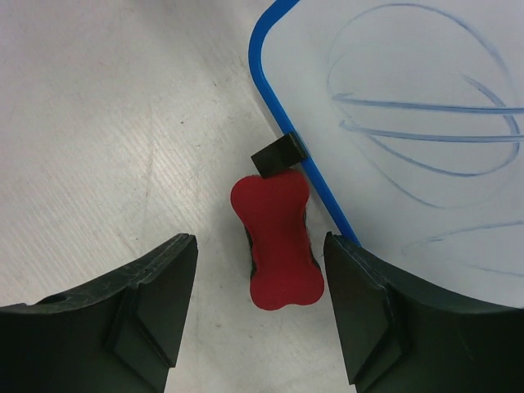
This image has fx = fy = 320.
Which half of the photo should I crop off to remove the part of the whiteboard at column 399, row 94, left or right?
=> right
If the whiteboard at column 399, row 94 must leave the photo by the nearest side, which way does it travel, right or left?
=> right
